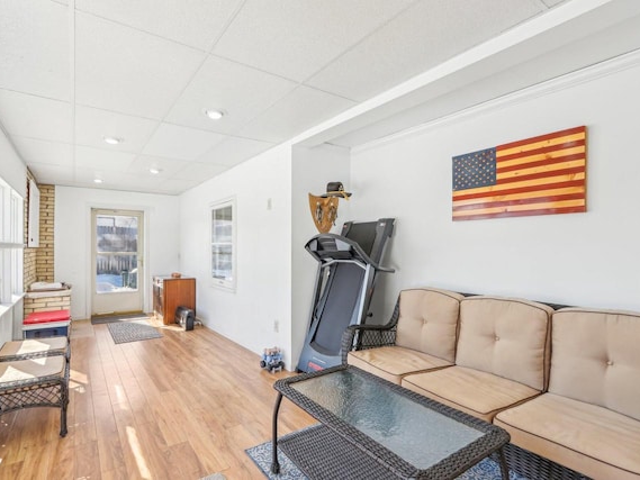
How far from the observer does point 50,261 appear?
579 centimetres

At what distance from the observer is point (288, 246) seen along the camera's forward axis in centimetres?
359

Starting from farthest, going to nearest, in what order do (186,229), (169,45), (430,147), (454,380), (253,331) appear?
(186,229)
(253,331)
(430,147)
(454,380)
(169,45)

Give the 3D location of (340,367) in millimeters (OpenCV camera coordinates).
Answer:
(137, 865, 2432)

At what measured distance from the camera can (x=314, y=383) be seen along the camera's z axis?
7.07ft

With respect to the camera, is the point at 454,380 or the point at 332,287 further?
the point at 332,287

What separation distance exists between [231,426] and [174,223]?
5195 mm

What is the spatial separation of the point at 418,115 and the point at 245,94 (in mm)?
1392

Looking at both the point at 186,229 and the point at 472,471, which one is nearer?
the point at 472,471

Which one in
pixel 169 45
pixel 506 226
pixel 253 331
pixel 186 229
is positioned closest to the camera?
pixel 169 45

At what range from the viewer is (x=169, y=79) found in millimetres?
2232

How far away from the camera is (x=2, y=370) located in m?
2.41

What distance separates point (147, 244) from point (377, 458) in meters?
6.33

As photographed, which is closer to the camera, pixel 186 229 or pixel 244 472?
pixel 244 472

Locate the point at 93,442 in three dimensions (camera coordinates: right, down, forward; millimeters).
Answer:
(-1477, 1322, 2295)

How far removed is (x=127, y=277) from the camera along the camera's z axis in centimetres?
659

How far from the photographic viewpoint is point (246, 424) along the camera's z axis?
8.41 ft

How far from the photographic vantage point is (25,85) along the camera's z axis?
228 centimetres

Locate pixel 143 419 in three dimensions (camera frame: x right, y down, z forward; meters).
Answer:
(-1.30, 1.33, 2.60)

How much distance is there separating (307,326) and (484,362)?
1.77 m

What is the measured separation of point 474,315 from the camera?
2.54 meters

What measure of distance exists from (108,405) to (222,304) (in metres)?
2.28

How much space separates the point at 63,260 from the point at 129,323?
1.59m
